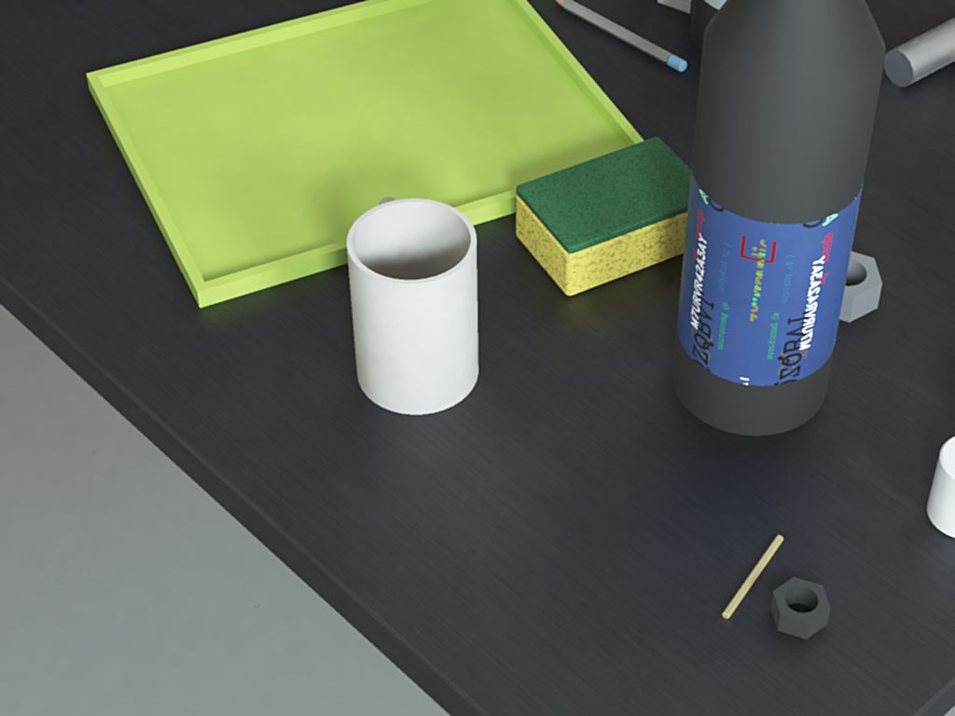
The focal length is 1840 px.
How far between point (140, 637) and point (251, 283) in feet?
3.488

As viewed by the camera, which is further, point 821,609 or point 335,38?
point 335,38

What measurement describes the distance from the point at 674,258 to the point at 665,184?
4.7cm

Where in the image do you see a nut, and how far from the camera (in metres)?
(804,597), 0.939 metres

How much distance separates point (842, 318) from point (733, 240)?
0.595ft

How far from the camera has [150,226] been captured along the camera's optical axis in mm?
1160

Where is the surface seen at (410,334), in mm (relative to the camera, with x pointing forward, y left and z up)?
(997, 36, 13)

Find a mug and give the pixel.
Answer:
(414, 317)

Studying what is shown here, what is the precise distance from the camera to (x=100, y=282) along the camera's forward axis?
112.4 centimetres

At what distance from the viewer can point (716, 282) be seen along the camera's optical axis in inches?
37.86

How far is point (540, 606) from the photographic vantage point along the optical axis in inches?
37.17

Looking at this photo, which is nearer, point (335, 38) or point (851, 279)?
point (851, 279)

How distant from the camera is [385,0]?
131.4 centimetres

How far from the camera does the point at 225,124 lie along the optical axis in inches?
48.39

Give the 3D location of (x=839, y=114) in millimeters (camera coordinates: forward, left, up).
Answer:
(875, -172, 116)

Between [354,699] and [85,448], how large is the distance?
0.515 metres

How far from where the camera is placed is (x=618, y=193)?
111.6 centimetres

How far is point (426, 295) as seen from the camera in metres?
0.978

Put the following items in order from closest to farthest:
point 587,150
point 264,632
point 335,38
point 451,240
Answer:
point 451,240, point 587,150, point 335,38, point 264,632
